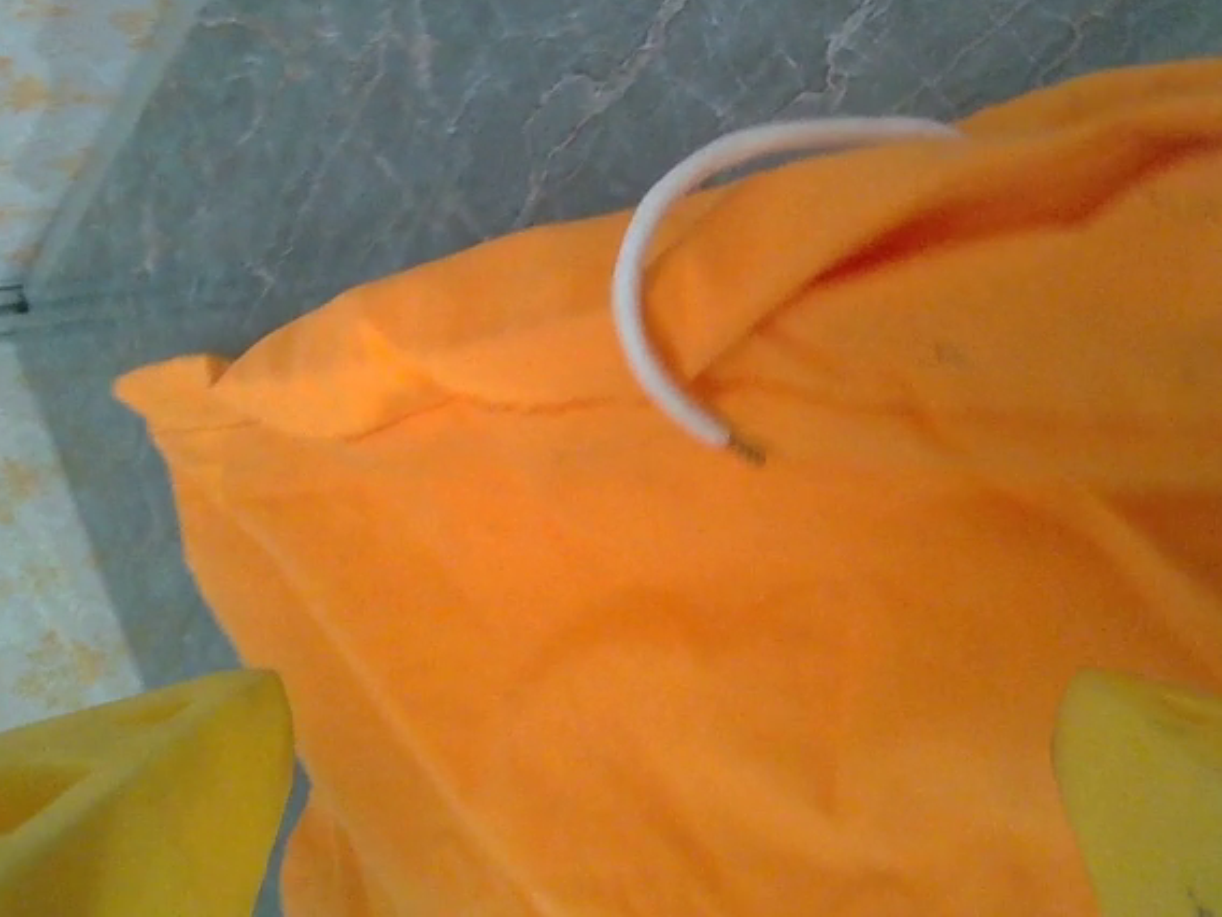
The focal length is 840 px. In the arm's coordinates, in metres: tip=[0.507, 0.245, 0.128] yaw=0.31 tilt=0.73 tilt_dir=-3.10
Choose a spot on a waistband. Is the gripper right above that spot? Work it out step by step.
Waistband: pixel (549, 328)
Spot straight below the gripper: (960, 498)
Error right in the picture ≈ -0.074 m
Error up in the picture ≈ 0.026 m
Picture right, in the arm's axes = (cos(yaw), sin(yaw)) = (cos(0.31), sin(0.31)) = (0.952, 0.305)
Picture up, in the arm's axes = (-sin(yaw), cos(yaw)) = (-0.305, 0.952)
Move = error right × picture right + error up × picture up = -0.074 × (0.952, 0.305) + 0.026 × (-0.305, 0.952) = (-0.078, 0.002) m
Goal = tip + move = (0.507, 0.245) + (-0.078, 0.002) = (0.429, 0.247) m
Length of the move = √((-0.078)² + 0.002²) = 0.078 m
Lined up (within 0.02 m)? 0.078 ≥ 0.02, so no
